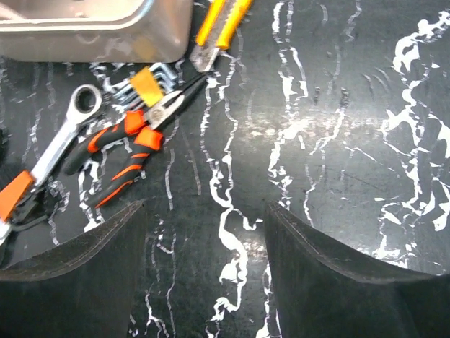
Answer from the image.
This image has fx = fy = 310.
To be level with the wrench at (58,146), the gripper must still advance 13.2 cm.
To line the gripper up with the wrench at (58,146), it needs to move 13.8 cm left.
